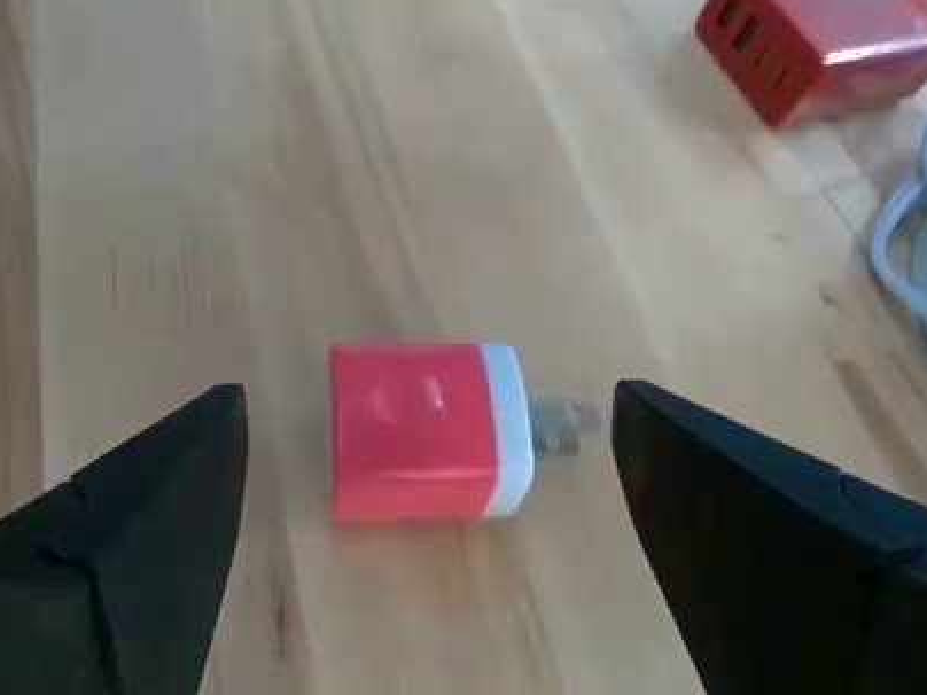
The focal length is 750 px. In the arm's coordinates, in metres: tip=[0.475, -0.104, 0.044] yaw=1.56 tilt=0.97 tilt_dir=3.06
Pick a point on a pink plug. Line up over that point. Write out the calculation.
Pink plug: pixel (425, 432)
Where the gripper would land: (431, 446)
Offset right in the image ~ -0.001 m
Offset up in the image ~ 0.002 m
Image right, in the arm's axes = (cos(yaw), sin(yaw)) = (cos(1.56), sin(1.56)) = (0.011, 1.000)
Image up, in the arm's axes = (-sin(yaw), cos(yaw)) = (-1.000, 0.011)
Move = offset right * image right + offset up * image up = -0.001 * (0.011, 1.000) + 0.002 * (-1.000, 0.011) = (-0.002, -0.001) m
Target = tip + move = (0.475, -0.104) + (-0.002, -0.001) = (0.473, -0.105) m
Length of the move = sqrt((-0.002)**2 + (-0.001)**2) = 0.002 m
Lined up already (within 0.02 m)? 0.002 < 0.02, so yes
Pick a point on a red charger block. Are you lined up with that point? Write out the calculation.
Red charger block: pixel (827, 30)
Where the gripper would land: (431, 446)
Offset right in the image ~ 0.114 m
Offset up in the image ~ 0.123 m
Image right, in the arm's axes = (cos(yaw), sin(yaw)) = (cos(1.56), sin(1.56)) = (0.011, 1.000)
Image up, in the arm's axes = (-sin(yaw), cos(yaw)) = (-1.000, 0.011)
Move = offset right * image right + offset up * image up = 0.114 * (0.011, 1.000) + 0.123 * (-1.000, 0.011) = (-0.122, 0.115) m
Target = tip + move = (0.475, -0.104) + (-0.122, 0.115) = (0.353, 0.011) m
Length of the move = sqrt((-0.122)**2 + 0.115**2) = 0.168 m
Lined up (within 0.02 m)? 0.168 >= 0.02, so no
